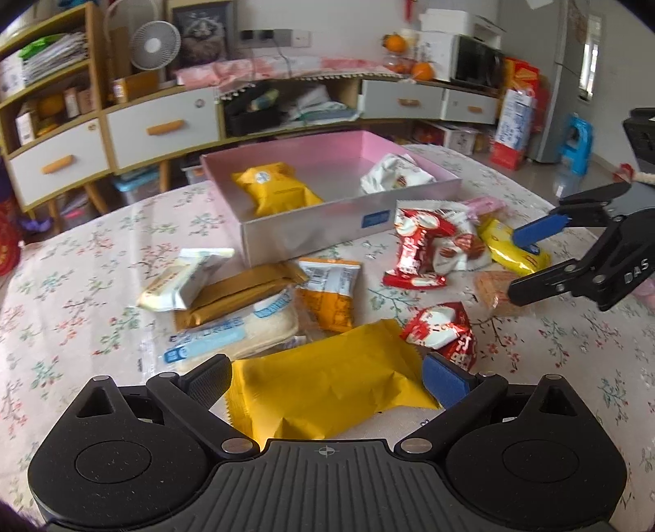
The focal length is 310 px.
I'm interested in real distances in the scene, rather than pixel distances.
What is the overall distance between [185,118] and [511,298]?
1001 millimetres

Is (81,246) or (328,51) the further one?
(328,51)

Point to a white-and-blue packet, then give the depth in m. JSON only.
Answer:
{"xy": [246, 332], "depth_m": 0.181}

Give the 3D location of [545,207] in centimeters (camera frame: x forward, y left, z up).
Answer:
(39.0, -34.7, 12.2)

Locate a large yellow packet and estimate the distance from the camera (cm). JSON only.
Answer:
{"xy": [328, 393], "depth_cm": 12.9}

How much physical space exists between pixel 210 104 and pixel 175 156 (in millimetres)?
207

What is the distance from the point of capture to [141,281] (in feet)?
0.790

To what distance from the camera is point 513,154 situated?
136.5 cm

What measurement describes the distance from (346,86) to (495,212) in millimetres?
1032

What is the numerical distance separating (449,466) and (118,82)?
1078mm

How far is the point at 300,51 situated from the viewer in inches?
41.34

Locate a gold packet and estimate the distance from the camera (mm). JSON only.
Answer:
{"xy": [242, 291], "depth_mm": 220}

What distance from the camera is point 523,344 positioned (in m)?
0.198

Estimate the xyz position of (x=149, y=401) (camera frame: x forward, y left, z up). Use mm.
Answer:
(78, 56, -37)

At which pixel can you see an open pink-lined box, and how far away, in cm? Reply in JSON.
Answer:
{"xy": [311, 229], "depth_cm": 25.3}

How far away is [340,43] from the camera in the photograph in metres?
1.090

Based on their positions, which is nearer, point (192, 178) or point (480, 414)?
point (480, 414)

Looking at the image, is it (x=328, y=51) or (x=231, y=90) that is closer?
(x=231, y=90)

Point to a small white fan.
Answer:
[154, 45]

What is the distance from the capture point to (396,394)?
145 millimetres

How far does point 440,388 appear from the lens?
111 mm

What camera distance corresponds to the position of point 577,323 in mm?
211

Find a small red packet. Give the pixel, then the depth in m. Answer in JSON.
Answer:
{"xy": [444, 330], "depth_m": 0.173}
